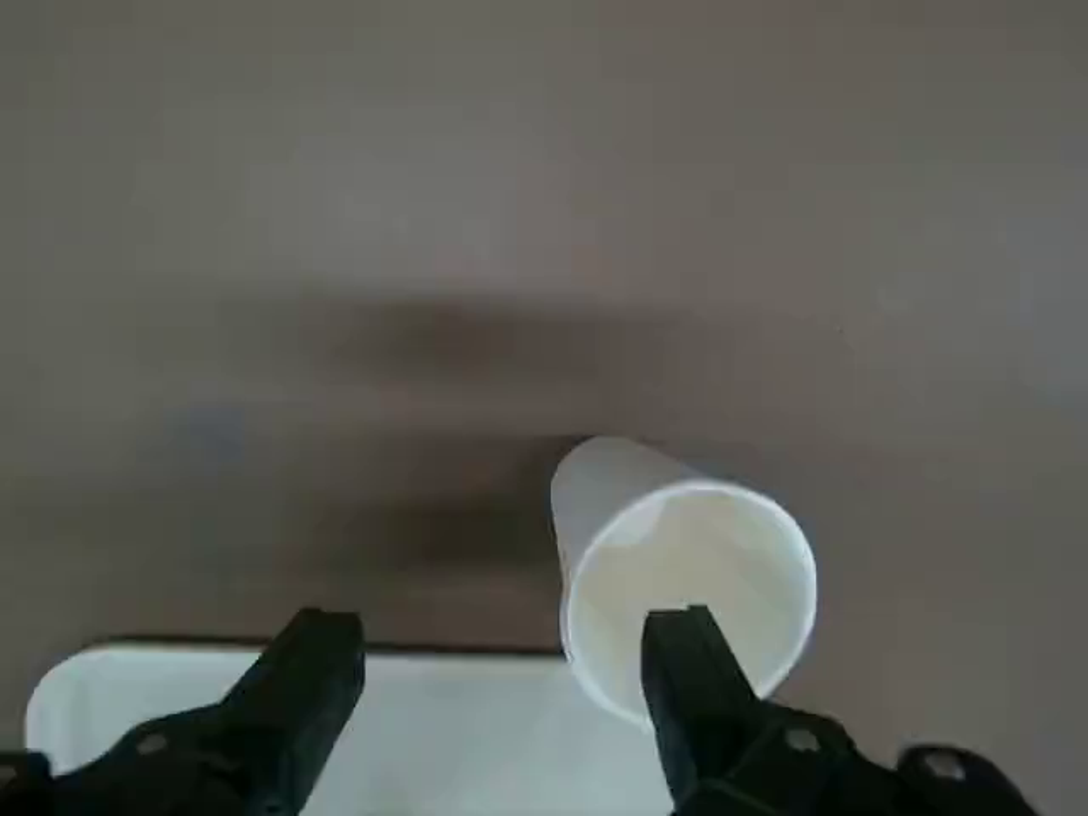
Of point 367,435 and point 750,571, point 750,571 is higher.
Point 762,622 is 94 millimeters above the table.
